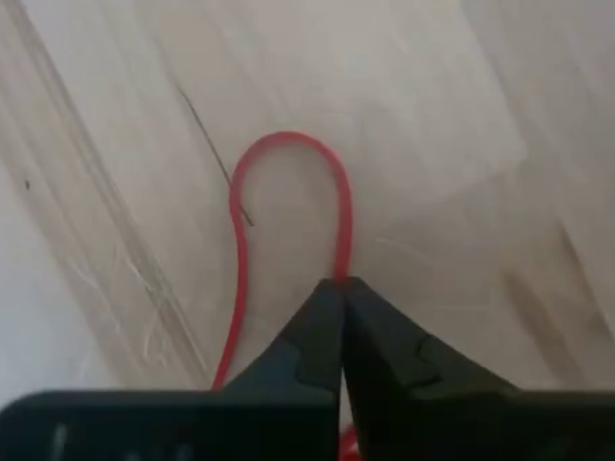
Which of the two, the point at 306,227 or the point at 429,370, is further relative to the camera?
the point at 306,227

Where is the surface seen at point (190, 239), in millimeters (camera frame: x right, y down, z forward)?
(-26, 2, 99)

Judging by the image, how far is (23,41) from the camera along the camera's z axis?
0.10 m

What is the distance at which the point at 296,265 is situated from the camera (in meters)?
0.10

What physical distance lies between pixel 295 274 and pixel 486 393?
5.1 cm

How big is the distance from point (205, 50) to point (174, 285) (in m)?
0.05

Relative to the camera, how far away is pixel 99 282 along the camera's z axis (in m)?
0.10

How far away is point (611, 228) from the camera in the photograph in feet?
0.31

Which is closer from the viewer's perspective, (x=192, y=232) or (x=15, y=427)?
(x=15, y=427)

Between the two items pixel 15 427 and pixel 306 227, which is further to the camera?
pixel 306 227

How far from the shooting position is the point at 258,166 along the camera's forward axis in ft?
0.32

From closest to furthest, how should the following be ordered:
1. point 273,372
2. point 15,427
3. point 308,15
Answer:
1. point 15,427
2. point 273,372
3. point 308,15

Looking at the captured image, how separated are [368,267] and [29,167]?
8.0 cm

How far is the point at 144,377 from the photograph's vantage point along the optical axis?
105 mm

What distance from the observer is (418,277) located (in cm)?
9.8

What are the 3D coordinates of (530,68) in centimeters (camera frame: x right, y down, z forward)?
(4.6, -3.4, 9.1)

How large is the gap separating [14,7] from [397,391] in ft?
0.36

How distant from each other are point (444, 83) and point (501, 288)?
0.05m

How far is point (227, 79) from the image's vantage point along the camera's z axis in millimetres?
94

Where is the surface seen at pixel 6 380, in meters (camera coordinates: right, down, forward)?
(-0.074, 0.037, 0.106)

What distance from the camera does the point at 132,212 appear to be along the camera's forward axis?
9.9 cm

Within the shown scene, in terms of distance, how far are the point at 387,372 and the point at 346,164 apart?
45 mm

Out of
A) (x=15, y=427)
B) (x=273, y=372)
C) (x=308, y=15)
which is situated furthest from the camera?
(x=308, y=15)
